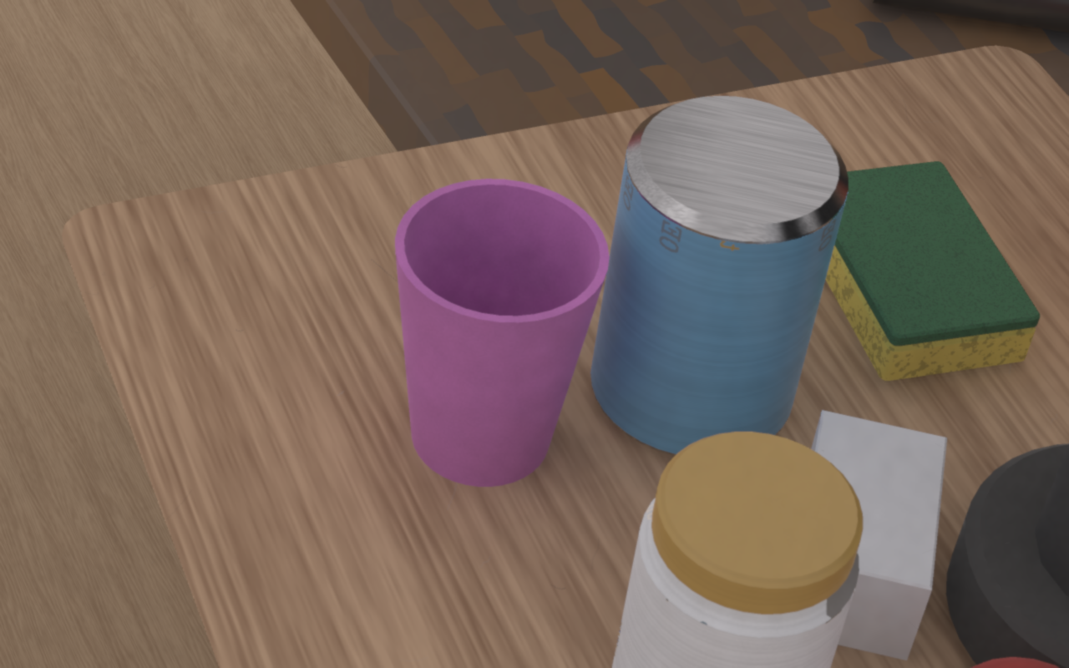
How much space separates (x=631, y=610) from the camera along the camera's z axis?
0.619m

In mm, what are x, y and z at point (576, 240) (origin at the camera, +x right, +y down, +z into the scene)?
(14, -31, 714)

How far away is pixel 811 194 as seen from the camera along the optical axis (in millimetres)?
695

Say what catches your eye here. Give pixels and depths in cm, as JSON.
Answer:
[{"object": "can", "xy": [715, 270], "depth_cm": 69.1}, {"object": "jar", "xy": [742, 559], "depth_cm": 58.1}]

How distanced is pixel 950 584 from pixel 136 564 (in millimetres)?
1228

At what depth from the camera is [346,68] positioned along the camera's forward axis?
0.936 metres

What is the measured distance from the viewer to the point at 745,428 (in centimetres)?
74.5

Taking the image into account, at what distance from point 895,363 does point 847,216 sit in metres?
0.068

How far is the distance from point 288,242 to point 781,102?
22.9 centimetres

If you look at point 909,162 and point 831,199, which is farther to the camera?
point 909,162

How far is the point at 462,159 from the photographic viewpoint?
86.3 cm

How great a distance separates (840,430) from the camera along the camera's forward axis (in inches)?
28.38

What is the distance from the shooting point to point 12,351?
2.005 meters

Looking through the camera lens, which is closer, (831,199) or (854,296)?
(831,199)

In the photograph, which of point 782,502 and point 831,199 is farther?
point 831,199

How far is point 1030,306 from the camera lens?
0.795 m

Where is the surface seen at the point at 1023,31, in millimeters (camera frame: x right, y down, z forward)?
(221, -137, 969)

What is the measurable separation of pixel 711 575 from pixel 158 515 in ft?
4.452
